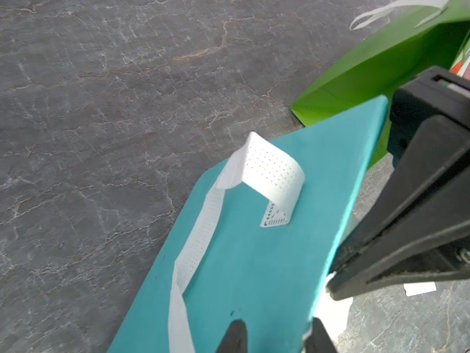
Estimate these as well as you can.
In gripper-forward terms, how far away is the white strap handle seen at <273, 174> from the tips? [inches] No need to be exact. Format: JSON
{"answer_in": 2}

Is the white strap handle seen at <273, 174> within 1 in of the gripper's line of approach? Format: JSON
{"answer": false}

